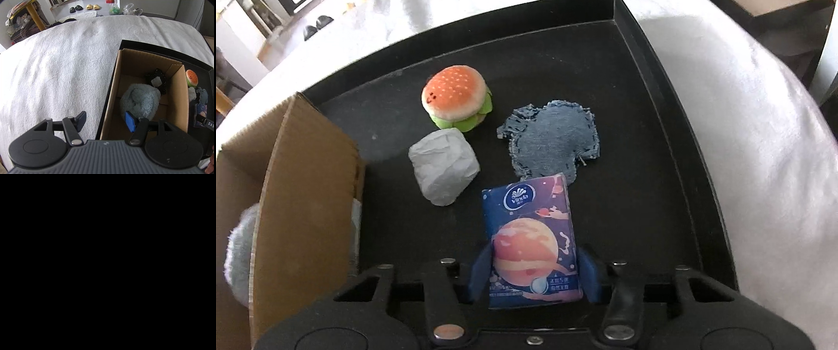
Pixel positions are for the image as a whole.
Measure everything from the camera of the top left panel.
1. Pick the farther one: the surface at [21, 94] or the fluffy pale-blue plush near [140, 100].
the surface at [21, 94]
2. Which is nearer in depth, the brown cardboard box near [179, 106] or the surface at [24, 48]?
the brown cardboard box near [179, 106]
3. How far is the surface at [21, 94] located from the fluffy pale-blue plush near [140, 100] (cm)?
45.3 centimeters
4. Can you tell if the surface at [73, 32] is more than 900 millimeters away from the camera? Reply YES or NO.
NO
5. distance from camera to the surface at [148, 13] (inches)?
40.1 inches
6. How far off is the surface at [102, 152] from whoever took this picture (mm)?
50 millimeters
